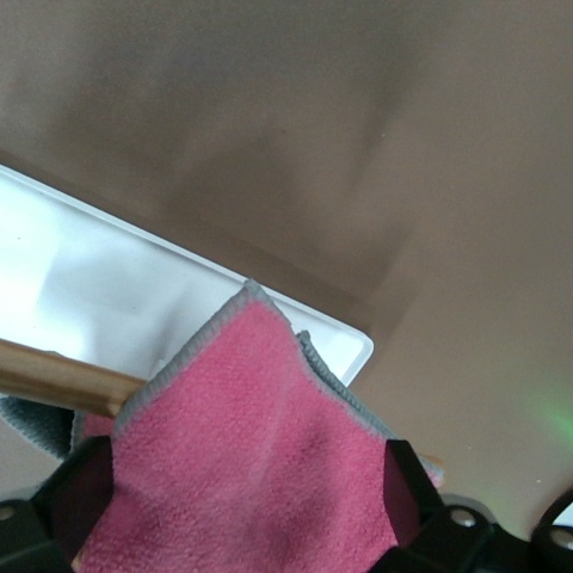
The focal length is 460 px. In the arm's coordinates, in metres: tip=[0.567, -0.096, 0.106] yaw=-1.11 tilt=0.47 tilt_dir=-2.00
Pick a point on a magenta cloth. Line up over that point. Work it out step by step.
Magenta cloth: pixel (250, 442)
Spot straight below the gripper: (248, 464)
Gap right in the image ≈ 0.003 m
Gap up in the image ≈ 0.005 m
Image right, in the arm's axes = (cos(yaw), sin(yaw)) = (cos(-1.11), sin(-1.11)) = (0.445, -0.896)
Image up, in the arm's axes = (-sin(yaw), cos(yaw)) = (0.896, 0.445)
Move = gap right × image right + gap up × image up = 0.003 × (0.445, -0.896) + 0.005 × (0.896, 0.445) = (0.006, 0.000) m
Goal = tip + move = (0.567, -0.096) + (0.006, 0.000) = (0.573, -0.096) m
Distance to move = √(0.006² + 0.000²) = 0.006 m
Already lined up (within 0.02 m)? 0.006 < 0.02, so yes
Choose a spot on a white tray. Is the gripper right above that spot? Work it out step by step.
White tray: pixel (73, 262)
Spot straight below the gripper: (248, 464)
Gap right in the image ≈ -0.056 m
Gap up in the image ≈ 0.047 m
Image right, in the arm's axes = (cos(yaw), sin(yaw)) = (cos(-1.11), sin(-1.11)) = (0.445, -0.896)
Image up, in the arm's axes = (-sin(yaw), cos(yaw)) = (0.896, 0.445)
Move = gap right × image right + gap up × image up = -0.056 × (0.445, -0.896) + 0.047 × (0.896, 0.445) = (0.017, 0.071) m
Goal = tip + move = (0.567, -0.096) + (0.017, 0.071) = (0.584, -0.025) m
Distance to move = √(0.017² + 0.071²) = 0.073 m
Lined up (within 0.02 m)? 0.073 ≥ 0.02, so no
